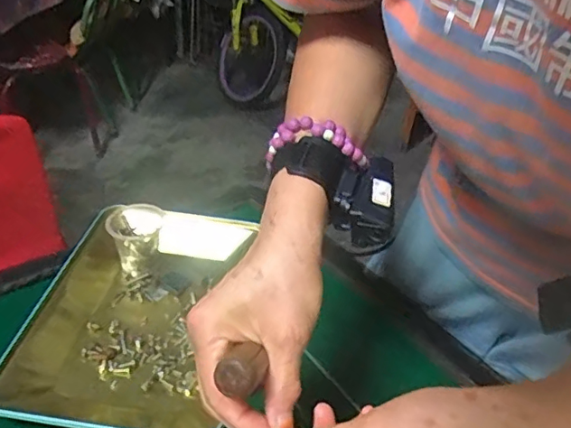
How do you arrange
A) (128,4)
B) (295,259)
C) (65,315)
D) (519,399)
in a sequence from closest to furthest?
(519,399) → (295,259) → (65,315) → (128,4)

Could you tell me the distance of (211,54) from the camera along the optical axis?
9.216 ft

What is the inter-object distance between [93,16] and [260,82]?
31.54 inches

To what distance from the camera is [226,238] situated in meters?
0.663

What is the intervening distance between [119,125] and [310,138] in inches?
86.69

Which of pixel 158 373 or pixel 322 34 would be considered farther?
pixel 158 373

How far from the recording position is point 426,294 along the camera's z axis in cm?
63.2

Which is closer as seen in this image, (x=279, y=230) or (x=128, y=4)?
(x=279, y=230)

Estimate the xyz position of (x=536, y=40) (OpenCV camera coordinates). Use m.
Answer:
(0.121, -0.084, 0.263)

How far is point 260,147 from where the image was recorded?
2369mm

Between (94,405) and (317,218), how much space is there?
0.292 meters

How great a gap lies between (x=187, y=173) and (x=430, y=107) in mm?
1935

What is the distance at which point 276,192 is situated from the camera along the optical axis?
1.236 ft

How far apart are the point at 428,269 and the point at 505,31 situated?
35.9 cm

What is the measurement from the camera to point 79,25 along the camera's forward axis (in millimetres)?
2031

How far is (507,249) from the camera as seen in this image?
0.443m

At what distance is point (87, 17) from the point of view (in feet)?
6.724

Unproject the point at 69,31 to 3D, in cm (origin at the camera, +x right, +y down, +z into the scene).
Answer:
(-78.8, -66.7, 198.1)

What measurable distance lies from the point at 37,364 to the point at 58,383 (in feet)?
0.091

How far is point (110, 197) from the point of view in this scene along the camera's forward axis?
2051 mm

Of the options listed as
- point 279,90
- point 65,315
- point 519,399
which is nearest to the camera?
point 519,399

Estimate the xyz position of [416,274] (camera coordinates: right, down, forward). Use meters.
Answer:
(0.151, 0.070, 0.626)

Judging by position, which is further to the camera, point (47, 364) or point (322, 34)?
point (47, 364)
